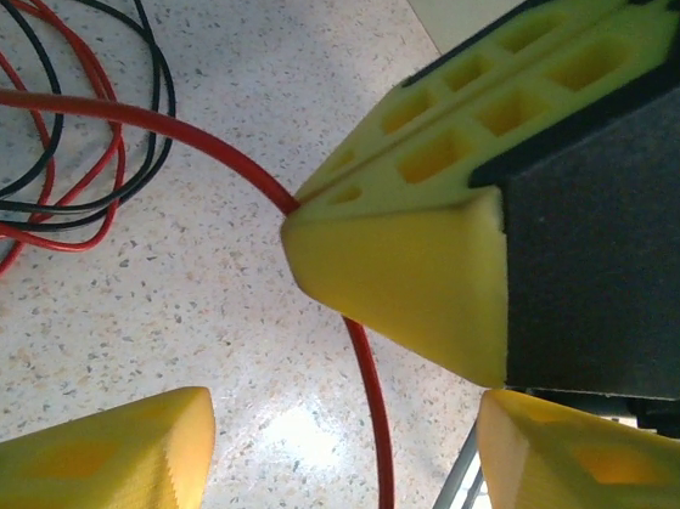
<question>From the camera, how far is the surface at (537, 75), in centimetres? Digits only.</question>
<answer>6.6</answer>
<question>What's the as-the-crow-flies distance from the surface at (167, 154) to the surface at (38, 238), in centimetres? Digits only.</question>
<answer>7.4</answer>
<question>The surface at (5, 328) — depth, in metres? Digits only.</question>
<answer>0.174</answer>
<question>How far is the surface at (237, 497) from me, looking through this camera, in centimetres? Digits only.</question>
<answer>21.9</answer>
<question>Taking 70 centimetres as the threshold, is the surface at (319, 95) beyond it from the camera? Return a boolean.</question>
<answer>False</answer>
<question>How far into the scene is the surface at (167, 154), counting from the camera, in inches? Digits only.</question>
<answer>9.0</answer>
